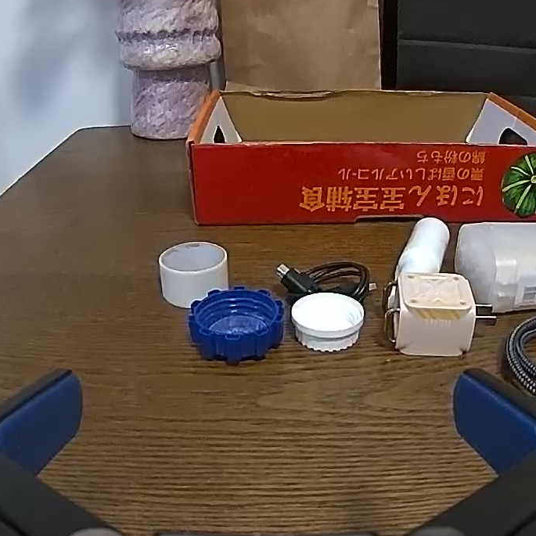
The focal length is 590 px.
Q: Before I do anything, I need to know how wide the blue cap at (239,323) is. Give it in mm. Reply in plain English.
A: Edge to edge, the blue cap at (239,323) spans 52 mm.
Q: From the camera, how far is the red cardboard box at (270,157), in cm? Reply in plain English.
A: The camera is separated from the red cardboard box at (270,157) by 45.2 cm.
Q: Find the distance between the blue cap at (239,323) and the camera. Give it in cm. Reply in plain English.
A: The blue cap at (239,323) is at a depth of 32.8 cm.
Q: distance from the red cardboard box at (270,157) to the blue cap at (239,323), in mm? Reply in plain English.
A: Measured in 3D, the distance from the red cardboard box at (270,157) to the blue cap at (239,323) is 166 mm.
